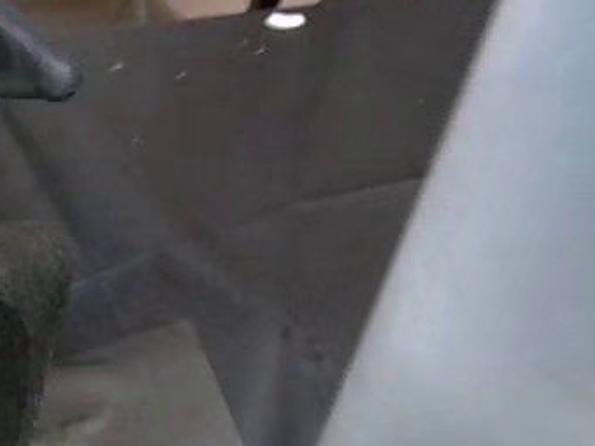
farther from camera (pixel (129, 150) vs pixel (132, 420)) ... Pixel (129, 150).
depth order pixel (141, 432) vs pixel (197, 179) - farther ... Pixel (197, 179).
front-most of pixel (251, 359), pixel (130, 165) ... Pixel (251, 359).
